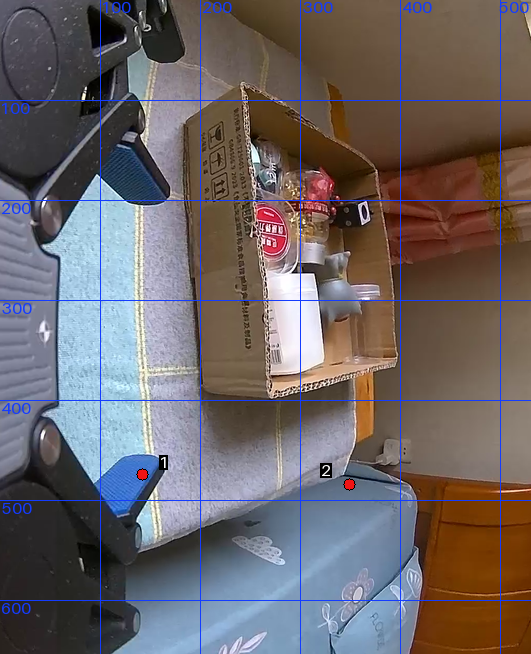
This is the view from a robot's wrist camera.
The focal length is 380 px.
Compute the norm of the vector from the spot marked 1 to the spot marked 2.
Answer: About 1056mm.
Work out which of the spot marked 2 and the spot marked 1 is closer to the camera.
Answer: The spot marked 1.
